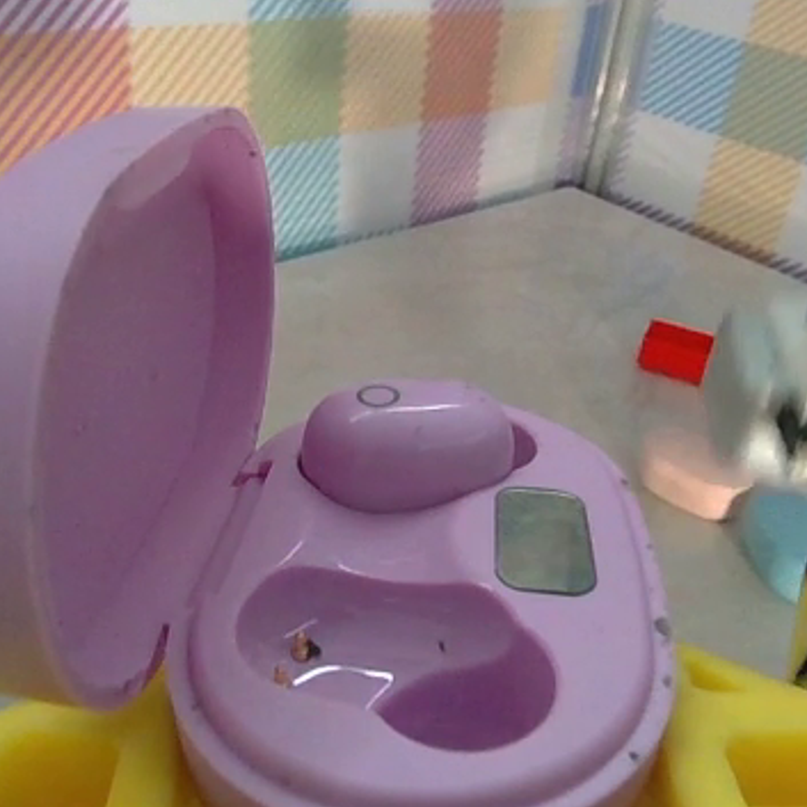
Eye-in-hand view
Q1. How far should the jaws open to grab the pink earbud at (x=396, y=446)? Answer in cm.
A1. Best guess: 1.2 centimeters.

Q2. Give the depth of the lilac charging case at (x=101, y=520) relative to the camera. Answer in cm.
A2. Its depth is about 7.4 centimeters.

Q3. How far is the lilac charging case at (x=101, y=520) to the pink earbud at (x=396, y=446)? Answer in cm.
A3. It's about 2.6 centimeters.

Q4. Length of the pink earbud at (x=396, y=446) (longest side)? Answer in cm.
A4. Probably 2.0 centimeters.

